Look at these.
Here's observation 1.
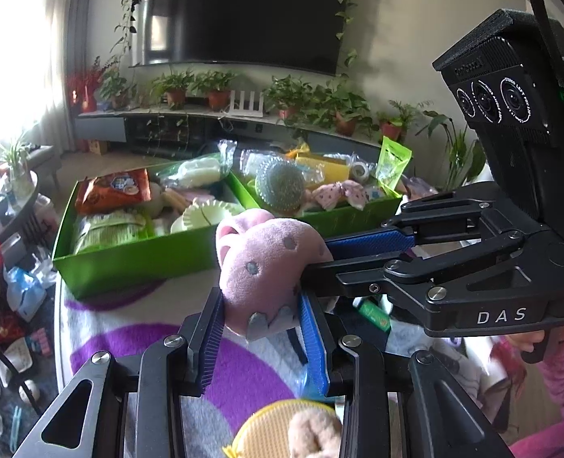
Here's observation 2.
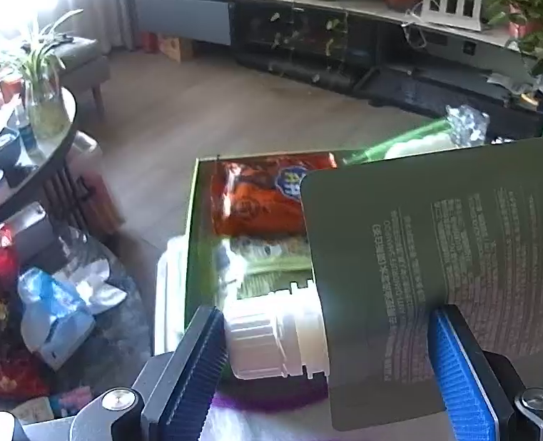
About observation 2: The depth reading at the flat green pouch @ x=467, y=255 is 4.4 inches.
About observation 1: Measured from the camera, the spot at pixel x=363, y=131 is 52.8 inches away.
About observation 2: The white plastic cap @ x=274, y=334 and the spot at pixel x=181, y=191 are 51.4 inches apart.
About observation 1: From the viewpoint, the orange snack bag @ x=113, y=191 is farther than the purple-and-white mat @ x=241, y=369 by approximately 3.0 inches.
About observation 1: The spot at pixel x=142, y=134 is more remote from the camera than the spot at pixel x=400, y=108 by 12.8 inches.
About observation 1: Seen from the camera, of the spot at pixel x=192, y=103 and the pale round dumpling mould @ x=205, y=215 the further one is the spot at pixel x=192, y=103.
